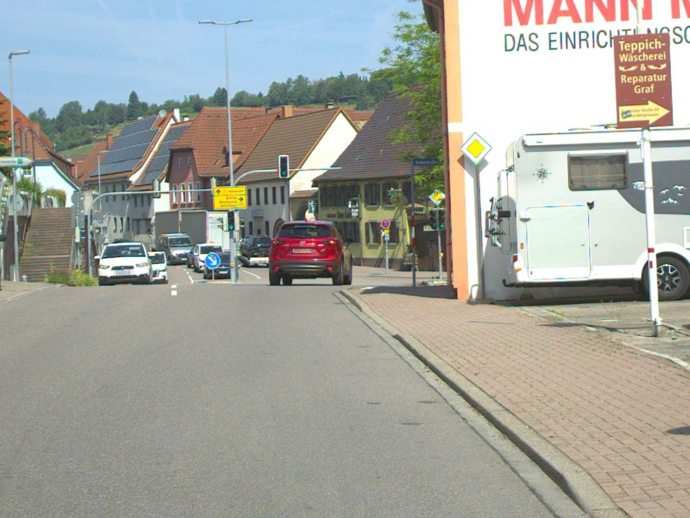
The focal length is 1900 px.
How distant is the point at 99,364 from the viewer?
19.9 m

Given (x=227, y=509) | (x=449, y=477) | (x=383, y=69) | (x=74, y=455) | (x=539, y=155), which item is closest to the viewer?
(x=227, y=509)

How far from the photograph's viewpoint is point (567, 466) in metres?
11.6

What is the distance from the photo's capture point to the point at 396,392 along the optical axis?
17334 mm

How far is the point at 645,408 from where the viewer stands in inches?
551

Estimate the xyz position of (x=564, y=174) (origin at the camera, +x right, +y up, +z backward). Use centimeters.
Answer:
(354, 135, -3080)

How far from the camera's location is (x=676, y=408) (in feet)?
45.0

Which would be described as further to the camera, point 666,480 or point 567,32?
point 567,32

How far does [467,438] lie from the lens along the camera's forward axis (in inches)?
534

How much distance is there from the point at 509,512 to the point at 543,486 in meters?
1.14

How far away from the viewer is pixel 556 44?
3317cm

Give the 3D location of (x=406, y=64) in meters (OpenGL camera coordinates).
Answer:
(1.91, 5.97, -58.90)

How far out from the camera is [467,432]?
13952mm

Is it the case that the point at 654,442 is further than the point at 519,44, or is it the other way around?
the point at 519,44

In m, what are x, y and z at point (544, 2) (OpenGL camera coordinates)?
(3.49, 4.44, -33.17)

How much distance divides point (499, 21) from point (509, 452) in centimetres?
2170

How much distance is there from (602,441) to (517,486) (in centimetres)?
151

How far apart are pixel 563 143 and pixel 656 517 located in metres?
21.2

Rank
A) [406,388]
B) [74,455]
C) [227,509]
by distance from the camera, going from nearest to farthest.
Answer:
[227,509] < [74,455] < [406,388]

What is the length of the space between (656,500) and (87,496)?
10.5 feet

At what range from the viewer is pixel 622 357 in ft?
58.6

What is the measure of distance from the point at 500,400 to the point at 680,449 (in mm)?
3952

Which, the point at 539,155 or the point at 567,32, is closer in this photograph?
the point at 539,155
